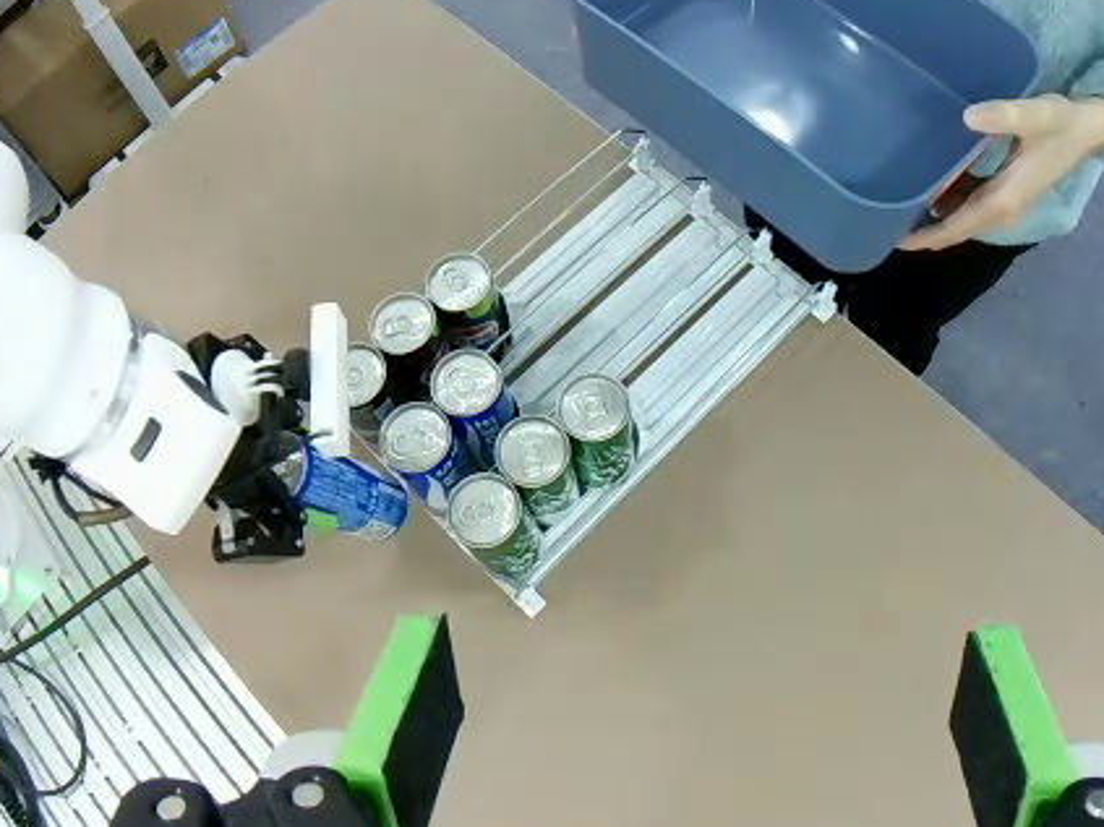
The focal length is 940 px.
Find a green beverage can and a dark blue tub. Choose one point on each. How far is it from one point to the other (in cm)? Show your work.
Green beverage can: at (596, 413), depth ≈ 64.6 cm
Dark blue tub: at (781, 45), depth ≈ 68.5 cm
Difference across the image ≈ 31.0 cm
Depth difference = 68.5 - 64.6 = 3.9 cm
Straight-line distance = √(difference across the image² + depth difference²) = √(31.0² + 3.9²) = 31.2 cm
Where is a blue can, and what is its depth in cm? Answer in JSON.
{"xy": [340, 491], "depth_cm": 58.2}
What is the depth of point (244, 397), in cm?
43.4
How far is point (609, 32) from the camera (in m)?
0.589
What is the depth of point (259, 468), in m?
0.484
